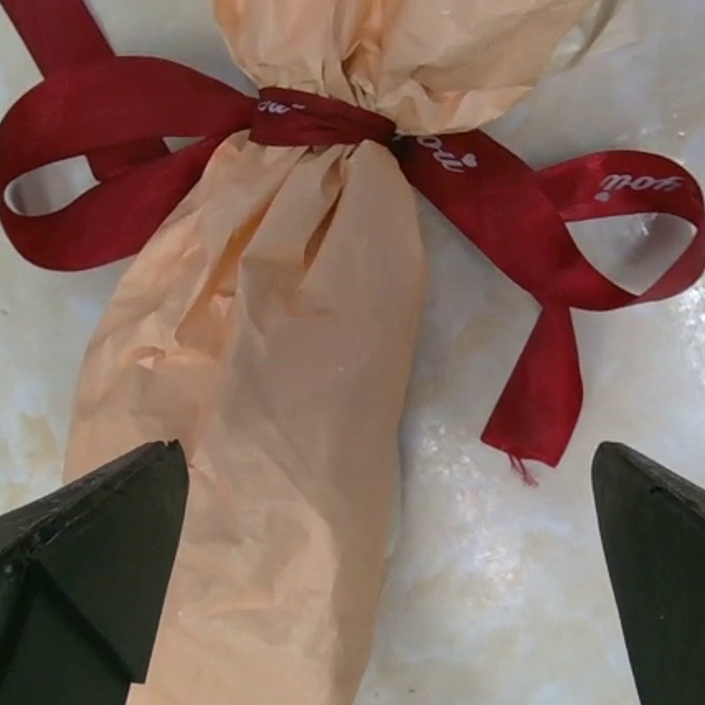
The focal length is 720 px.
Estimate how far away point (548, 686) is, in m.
0.244
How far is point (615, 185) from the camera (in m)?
0.203
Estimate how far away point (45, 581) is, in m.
0.090
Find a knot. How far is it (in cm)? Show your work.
Location: (301, 119)
Edge pixels: (254, 115), (393, 125)
Apparent size = sqrt((393 - 254)^2 + (125 - 115)^2) = 139 px
Real size ≈ 3.4 cm
Distance from the camera = focal length * real size / apparent size = 720 * 3.4 / 139 = 17.6 cm
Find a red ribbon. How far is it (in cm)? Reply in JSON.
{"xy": [111, 103], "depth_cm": 20.4}
